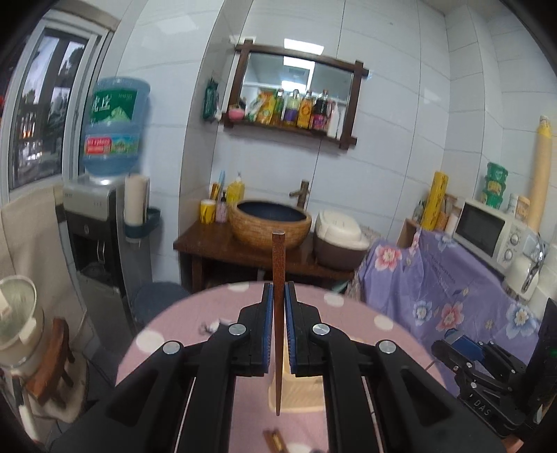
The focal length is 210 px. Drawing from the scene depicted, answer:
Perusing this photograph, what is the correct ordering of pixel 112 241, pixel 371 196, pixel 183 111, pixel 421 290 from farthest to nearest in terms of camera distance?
pixel 371 196
pixel 421 290
pixel 183 111
pixel 112 241

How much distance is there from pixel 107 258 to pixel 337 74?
4.858ft

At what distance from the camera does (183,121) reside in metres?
0.714

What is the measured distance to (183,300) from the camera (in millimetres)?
533

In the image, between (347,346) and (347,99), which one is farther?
(347,99)

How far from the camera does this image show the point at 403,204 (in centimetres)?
123.6

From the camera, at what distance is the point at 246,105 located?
3.440 feet

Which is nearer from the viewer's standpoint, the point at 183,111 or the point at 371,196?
the point at 183,111

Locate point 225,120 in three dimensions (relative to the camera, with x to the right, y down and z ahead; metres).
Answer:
(-0.292, -0.620, 1.026)

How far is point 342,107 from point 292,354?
1.292 meters

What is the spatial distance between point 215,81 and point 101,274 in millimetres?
1056

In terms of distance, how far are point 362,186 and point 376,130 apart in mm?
368

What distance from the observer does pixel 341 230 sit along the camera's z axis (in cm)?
79.2

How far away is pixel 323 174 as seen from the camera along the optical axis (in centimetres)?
118.6

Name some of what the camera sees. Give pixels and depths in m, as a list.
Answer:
- pink dotted table [174,322]: 0.453 m
- cream utensil holder [296,387]: 0.254 m

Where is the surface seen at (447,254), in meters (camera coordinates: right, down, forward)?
(0.850, 0.102, 0.827)

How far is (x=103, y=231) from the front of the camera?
23.08 inches

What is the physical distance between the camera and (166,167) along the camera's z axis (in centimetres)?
78.1
